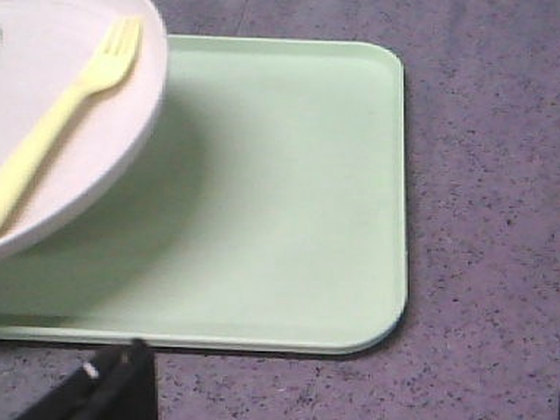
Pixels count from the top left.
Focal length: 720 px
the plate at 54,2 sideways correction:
Left: 181 millimeters
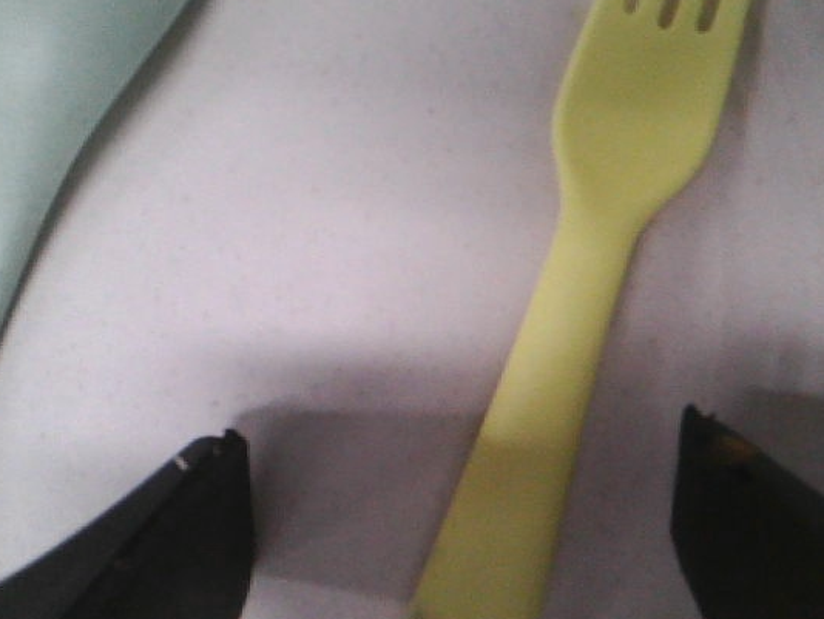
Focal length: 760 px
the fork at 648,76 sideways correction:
Right: 30 millimeters
